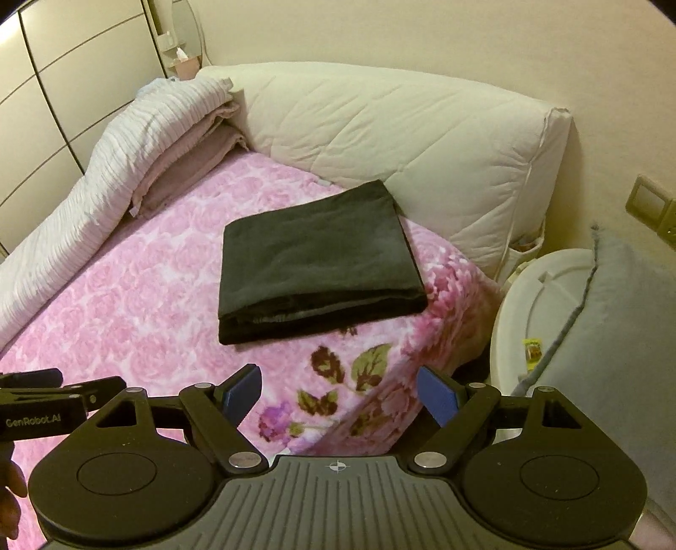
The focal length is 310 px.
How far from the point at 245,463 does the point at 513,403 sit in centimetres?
7.5

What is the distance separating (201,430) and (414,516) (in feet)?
0.170

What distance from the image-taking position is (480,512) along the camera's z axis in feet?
0.125

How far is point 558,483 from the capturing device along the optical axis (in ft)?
0.128

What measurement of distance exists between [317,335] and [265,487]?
38.6cm

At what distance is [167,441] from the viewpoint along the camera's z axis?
0.057 metres

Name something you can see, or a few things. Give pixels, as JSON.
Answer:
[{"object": "blanket", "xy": [126, 296]}, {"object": "garment", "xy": [317, 253]}]

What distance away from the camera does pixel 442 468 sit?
0.172ft

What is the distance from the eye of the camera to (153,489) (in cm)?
4.2

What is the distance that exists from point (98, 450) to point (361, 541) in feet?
0.189

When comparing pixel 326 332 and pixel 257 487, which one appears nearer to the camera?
pixel 257 487

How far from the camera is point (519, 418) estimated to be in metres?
0.073

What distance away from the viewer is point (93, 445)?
4.8 cm

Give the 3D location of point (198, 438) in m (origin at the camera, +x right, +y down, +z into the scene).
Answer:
(-0.033, 0.037, 0.066)

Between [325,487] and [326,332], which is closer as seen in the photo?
[325,487]

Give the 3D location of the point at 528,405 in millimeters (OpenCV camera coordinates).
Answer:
(59, 34, 74)

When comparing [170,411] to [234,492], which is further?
[170,411]

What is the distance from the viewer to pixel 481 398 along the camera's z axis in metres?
0.080
